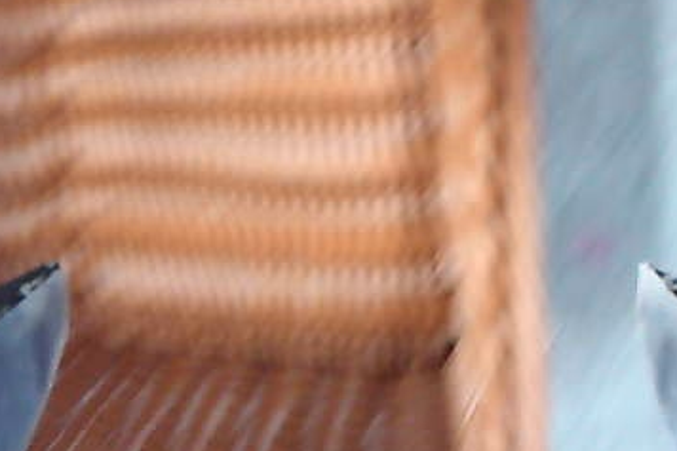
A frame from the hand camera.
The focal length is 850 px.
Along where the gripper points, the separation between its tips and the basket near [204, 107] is 132 mm.
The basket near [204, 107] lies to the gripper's left.
